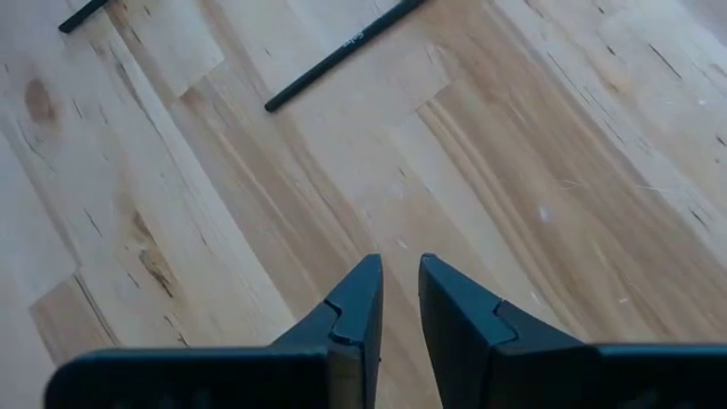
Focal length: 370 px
how much further forward from the jaw tips to the dark brush at [345, 51]
Report lengths in m.
Approximately 0.103 m.
For the dark brush at [345, 51], give the up-or-down offset from the gripper's boresight in the wrist image. Report lengths in m.
The dark brush at [345, 51] is 0.063 m up.
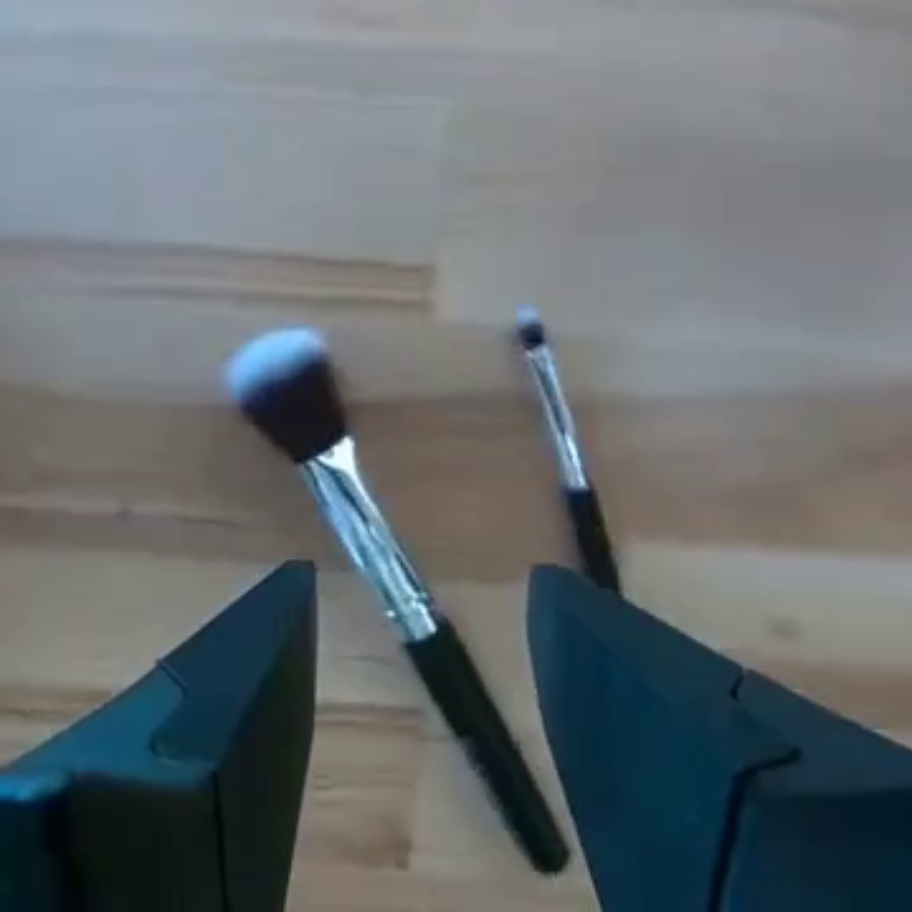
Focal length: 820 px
how much further forward from the jaw tips to the fluffy-tipped brush at [355, 535]
Report lengths in m.
Approximately 0.065 m.
